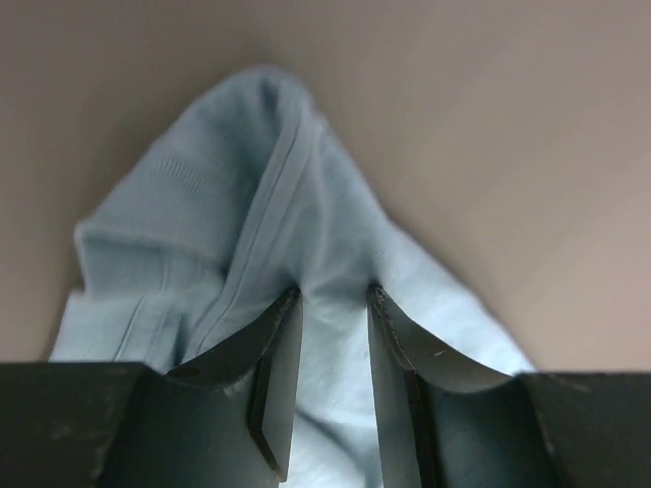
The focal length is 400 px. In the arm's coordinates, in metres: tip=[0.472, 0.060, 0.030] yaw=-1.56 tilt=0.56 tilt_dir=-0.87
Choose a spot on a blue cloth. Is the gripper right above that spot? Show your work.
Blue cloth: pixel (234, 193)
Going straight down, the gripper lands at: (333, 295)
Error right in the picture ≈ -0.029 m
Error up in the picture ≈ 0.043 m
Picture right, in the arm's axes = (cos(yaw), sin(yaw)) = (cos(-1.56), sin(-1.56)) = (0.011, -1.000)
Picture up, in the arm's axes = (-sin(yaw), cos(yaw)) = (1.000, 0.011)
Move = error right × picture right + error up × picture up = -0.029 × (0.011, -1.000) + 0.043 × (1.000, 0.011) = (0.043, 0.029) m
Goal = tip + move = (0.472, 0.060) + (0.043, 0.029) = (0.515, 0.089) m
Length of the move = √(0.043² + 0.029²) = 0.052 m
Lined up (within 0.02 m)? 0.052 ≥ 0.02, so no
